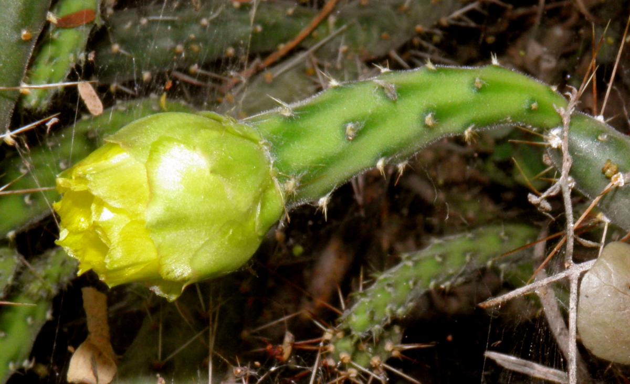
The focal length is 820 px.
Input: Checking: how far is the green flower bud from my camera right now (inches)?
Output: 5.4 inches
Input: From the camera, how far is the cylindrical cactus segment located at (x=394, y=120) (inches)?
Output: 6.4 inches
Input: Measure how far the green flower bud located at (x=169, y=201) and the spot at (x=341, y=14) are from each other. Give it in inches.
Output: 4.7 inches
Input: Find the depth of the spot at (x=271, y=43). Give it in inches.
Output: 9.3 inches
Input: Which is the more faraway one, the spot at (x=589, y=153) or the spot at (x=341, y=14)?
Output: the spot at (x=341, y=14)
